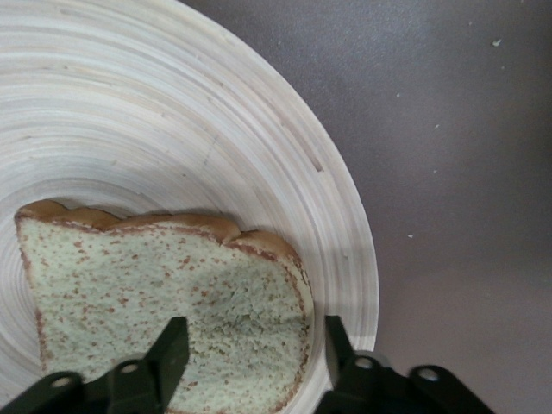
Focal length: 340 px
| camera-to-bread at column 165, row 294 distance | 162 mm |
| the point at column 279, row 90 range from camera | 130 mm |
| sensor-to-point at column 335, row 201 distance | 145 mm |
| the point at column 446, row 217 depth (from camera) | 193 mm |
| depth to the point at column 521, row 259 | 202 mm |
